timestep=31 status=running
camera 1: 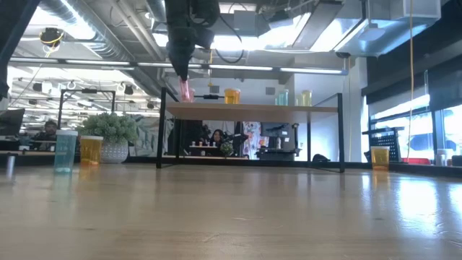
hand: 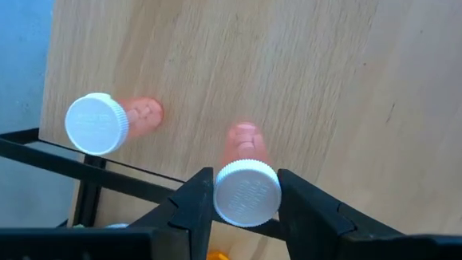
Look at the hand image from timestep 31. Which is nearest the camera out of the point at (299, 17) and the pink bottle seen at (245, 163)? The pink bottle seen at (245, 163), by the look of it.
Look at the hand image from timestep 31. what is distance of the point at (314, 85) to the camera Its depth is about 16.1cm.
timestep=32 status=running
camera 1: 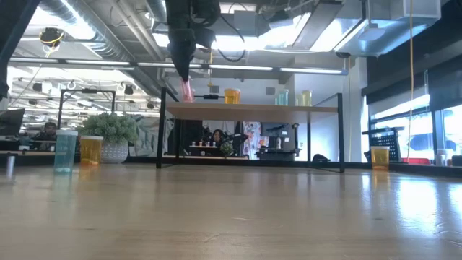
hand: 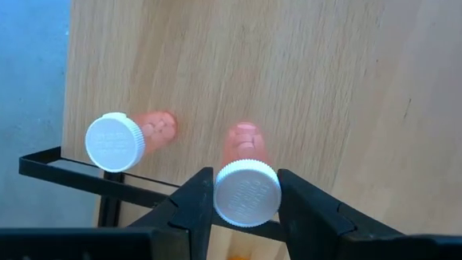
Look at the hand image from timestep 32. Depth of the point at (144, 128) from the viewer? I'd estimate 13.0cm.
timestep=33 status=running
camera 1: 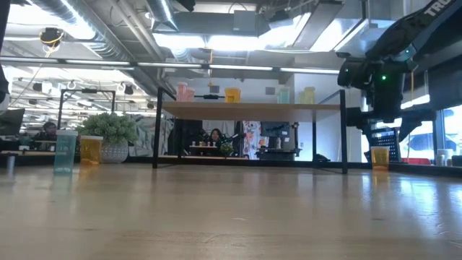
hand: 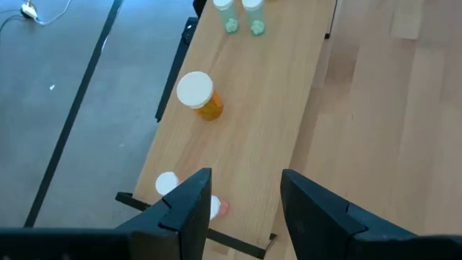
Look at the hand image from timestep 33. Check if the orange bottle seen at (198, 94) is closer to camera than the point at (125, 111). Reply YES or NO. YES
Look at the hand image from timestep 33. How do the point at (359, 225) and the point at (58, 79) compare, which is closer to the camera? The point at (359, 225) is the nearer one.
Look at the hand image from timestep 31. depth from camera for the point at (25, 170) The point at (25, 170) sits about 114.9cm away.
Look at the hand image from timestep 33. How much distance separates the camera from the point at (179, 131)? It's 36.7cm away.
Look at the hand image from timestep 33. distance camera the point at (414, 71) Approximately 47.2cm.
